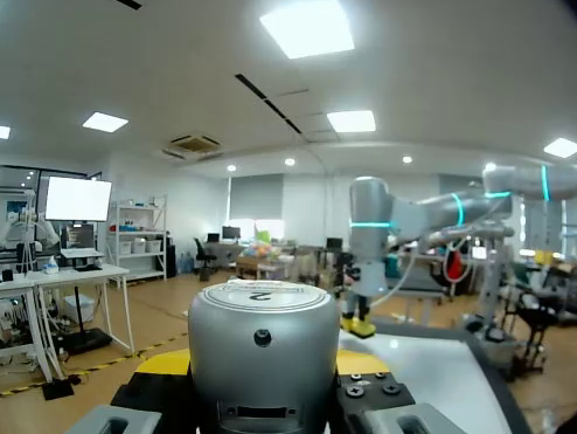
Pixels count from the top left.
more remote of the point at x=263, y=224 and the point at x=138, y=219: point at x=263, y=224
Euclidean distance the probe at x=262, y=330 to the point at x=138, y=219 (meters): 5.3
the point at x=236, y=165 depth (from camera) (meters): 5.2
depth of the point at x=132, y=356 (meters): 1.5
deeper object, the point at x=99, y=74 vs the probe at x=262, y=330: point at x=99, y=74
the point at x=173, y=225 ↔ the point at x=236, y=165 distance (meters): 1.9
